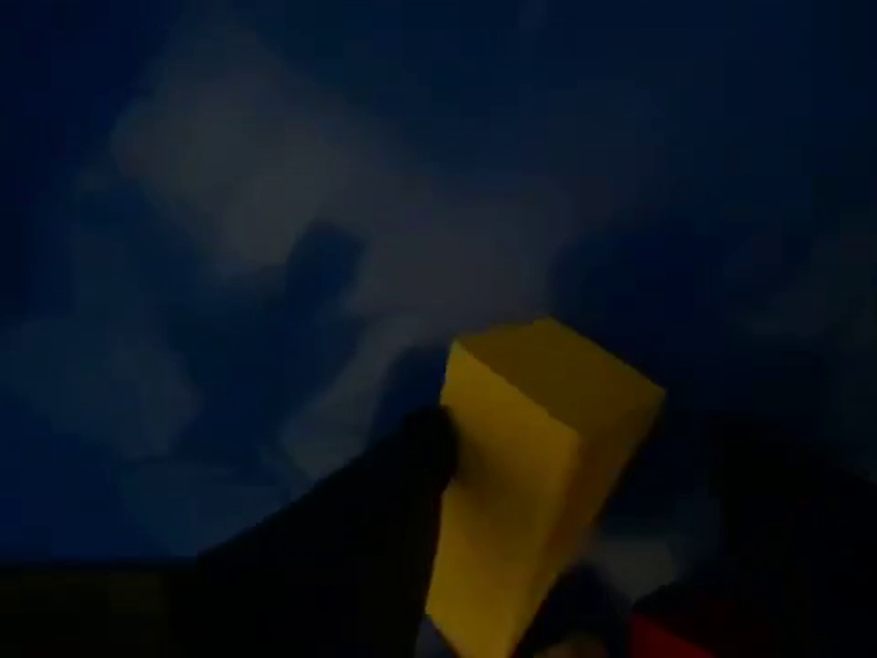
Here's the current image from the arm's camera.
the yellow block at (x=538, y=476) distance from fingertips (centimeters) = 2
